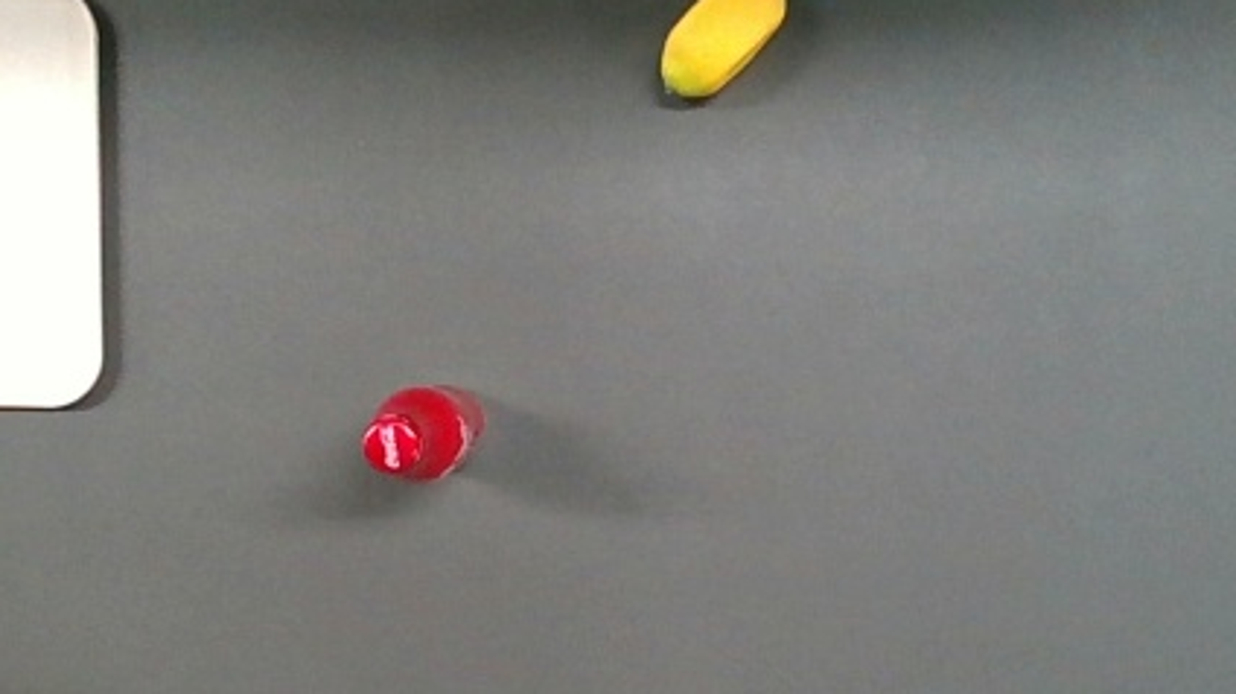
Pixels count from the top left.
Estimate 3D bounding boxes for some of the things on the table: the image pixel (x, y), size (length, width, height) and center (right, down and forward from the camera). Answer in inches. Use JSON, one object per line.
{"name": "red bottle", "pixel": [427, 433], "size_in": [1.8, 1.5, 7.3], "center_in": [-4.0, 1.8, 24.4]}

